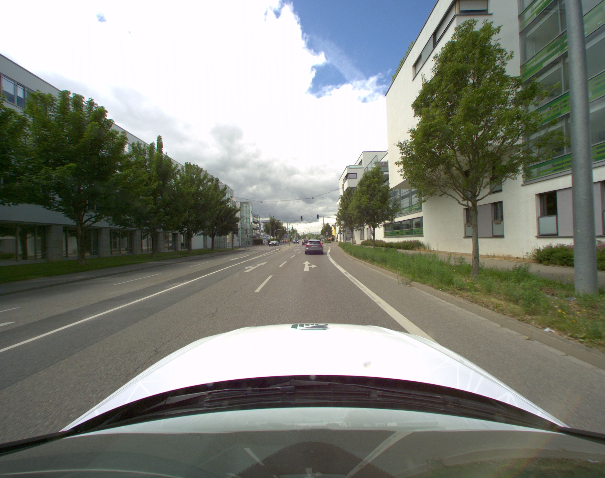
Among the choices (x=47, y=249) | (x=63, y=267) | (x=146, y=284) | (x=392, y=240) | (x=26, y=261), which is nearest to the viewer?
(x=146, y=284)

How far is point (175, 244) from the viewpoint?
38852mm

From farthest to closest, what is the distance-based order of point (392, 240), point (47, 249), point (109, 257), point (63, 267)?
point (392, 240), point (109, 257), point (47, 249), point (63, 267)

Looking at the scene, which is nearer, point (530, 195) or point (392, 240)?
point (530, 195)

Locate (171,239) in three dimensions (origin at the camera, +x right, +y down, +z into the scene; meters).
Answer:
(-22.69, 0.27, 38.02)

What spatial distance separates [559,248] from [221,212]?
117ft

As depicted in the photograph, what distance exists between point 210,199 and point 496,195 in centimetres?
2956

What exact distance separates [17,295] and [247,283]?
8.38 meters

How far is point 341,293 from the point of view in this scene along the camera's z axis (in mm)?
6356

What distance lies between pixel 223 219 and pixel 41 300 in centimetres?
3094

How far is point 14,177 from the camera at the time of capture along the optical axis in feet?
41.8

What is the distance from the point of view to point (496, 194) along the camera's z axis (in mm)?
14611

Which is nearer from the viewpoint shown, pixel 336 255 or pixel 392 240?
pixel 336 255

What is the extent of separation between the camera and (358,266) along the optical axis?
1242 cm

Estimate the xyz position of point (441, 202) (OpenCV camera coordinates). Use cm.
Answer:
(1216, -311, 2041)

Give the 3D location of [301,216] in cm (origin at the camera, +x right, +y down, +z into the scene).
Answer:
(-112, -443, 4746)

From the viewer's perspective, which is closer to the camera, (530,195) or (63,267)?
(530,195)

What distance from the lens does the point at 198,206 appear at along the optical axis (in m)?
29.1

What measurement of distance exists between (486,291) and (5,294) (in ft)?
51.8

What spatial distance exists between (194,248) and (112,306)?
42.9 meters

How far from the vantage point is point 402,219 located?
28.9m

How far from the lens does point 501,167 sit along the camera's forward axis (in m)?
8.07

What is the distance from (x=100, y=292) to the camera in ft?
25.3
